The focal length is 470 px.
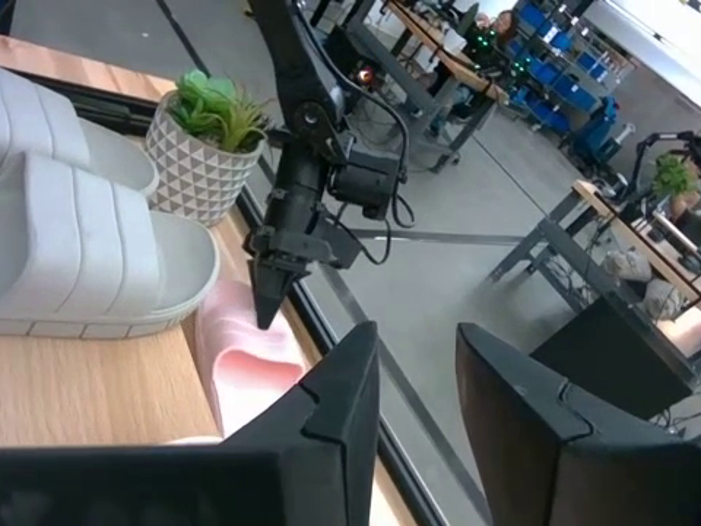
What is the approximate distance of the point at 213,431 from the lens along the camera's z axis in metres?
0.30

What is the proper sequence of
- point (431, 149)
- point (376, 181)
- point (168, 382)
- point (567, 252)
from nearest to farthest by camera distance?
point (168, 382)
point (376, 181)
point (567, 252)
point (431, 149)

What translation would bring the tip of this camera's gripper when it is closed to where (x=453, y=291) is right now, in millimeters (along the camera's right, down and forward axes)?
(588, 148, 2650)

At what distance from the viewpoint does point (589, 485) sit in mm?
53

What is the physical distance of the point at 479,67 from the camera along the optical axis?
3.42m

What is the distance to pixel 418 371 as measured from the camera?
82.56 inches

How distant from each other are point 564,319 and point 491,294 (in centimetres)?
72.8

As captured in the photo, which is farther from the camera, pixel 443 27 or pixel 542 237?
pixel 443 27

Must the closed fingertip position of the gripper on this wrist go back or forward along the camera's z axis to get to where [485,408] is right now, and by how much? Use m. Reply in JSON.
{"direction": "back", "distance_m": 0.022}

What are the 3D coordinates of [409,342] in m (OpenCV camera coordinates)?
(0.279, 0.369, 2.209)

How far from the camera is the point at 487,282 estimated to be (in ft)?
10.05

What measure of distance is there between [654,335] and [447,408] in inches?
48.97

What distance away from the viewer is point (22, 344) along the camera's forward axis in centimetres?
27.1

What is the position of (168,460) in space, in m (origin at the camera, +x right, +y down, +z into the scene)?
(-0.013, 0.015, 0.036)

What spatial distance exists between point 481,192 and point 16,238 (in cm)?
423.0

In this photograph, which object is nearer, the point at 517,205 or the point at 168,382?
the point at 168,382

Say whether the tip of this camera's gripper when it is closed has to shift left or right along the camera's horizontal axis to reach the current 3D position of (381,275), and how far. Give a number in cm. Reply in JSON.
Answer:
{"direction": "right", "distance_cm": 15.0}

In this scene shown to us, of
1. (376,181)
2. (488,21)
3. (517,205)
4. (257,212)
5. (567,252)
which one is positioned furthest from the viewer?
(517,205)

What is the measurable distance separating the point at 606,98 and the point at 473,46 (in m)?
2.36

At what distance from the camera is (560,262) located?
308.6 cm

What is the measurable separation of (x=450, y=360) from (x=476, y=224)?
5.448 ft

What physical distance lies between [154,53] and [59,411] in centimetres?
299.6

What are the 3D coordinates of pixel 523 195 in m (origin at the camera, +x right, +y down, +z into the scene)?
(1.785, -0.701, 4.780)

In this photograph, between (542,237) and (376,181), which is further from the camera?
(542,237)

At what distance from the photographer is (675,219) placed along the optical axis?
258.1 centimetres

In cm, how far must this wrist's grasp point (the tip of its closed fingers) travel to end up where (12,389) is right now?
24.4

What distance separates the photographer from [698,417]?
269.2cm
